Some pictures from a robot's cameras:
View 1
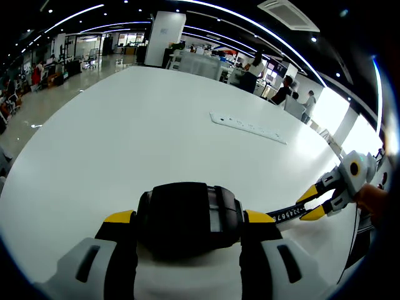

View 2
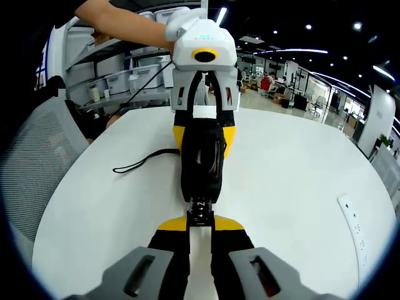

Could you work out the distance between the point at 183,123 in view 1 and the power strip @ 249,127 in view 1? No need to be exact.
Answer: 212 mm
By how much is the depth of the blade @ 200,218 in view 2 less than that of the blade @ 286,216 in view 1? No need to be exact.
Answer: 21 mm
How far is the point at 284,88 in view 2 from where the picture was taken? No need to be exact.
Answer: 3694 mm
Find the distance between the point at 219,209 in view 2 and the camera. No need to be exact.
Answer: 155 mm
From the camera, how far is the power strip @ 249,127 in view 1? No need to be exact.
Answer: 374 mm
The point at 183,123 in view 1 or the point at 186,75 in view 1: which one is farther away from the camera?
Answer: the point at 186,75 in view 1
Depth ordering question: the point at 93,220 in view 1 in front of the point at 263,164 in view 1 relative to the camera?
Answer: yes
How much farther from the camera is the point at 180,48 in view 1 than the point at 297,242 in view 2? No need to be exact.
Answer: 2426 mm
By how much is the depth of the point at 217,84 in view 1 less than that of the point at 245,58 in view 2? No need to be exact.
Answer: 3725 mm
